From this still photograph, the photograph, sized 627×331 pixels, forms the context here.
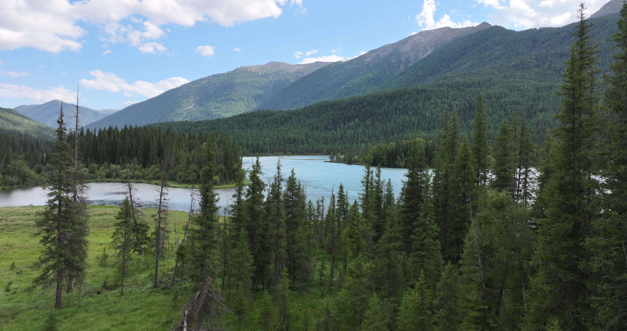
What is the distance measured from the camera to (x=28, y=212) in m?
70.4

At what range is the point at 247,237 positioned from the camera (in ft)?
99.2

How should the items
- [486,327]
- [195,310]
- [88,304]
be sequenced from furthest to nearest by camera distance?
[88,304], [486,327], [195,310]

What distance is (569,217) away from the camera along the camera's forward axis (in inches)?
547

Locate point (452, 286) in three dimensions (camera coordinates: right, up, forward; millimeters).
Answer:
(9814, -8518, 21750)

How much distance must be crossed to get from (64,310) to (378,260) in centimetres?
2809

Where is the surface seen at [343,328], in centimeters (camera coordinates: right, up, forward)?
(235, -1295, 2447)

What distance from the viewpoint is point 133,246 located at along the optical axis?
129 feet

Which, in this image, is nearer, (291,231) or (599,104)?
(599,104)

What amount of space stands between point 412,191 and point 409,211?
226cm

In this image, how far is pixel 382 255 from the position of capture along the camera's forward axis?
3197 cm

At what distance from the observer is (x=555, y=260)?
14625mm

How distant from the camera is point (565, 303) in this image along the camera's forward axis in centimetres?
1427

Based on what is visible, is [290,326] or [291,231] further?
[291,231]

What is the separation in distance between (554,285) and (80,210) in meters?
32.0

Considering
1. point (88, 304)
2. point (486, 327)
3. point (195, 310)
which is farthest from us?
point (88, 304)

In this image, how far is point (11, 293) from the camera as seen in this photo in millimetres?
28500

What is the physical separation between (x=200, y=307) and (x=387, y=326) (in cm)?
2332

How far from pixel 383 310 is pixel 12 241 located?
5664 centimetres

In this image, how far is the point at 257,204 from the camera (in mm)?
30266

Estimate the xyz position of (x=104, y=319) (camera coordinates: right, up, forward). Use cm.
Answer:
(-1672, -1234, 2469)

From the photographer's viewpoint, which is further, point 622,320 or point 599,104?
point 599,104

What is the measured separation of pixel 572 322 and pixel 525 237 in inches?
348
